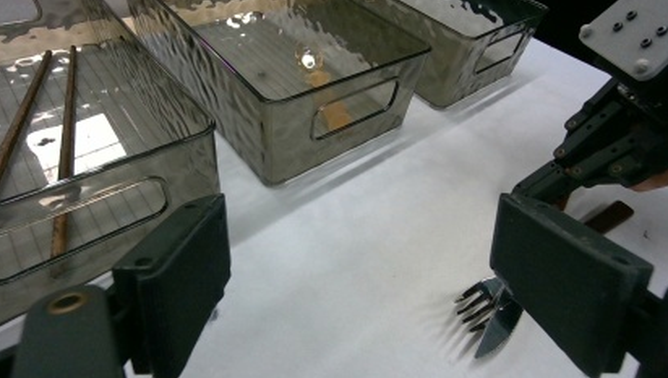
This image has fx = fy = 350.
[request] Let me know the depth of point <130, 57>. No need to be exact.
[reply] approx. 26cm
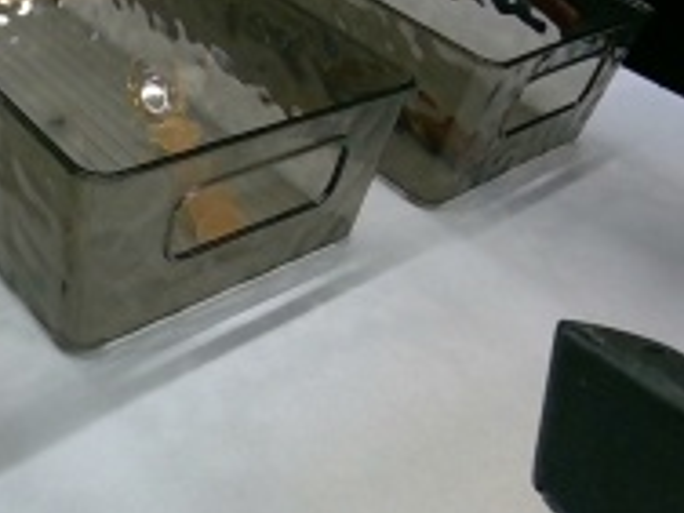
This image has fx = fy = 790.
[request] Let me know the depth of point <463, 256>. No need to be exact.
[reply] approx. 37cm
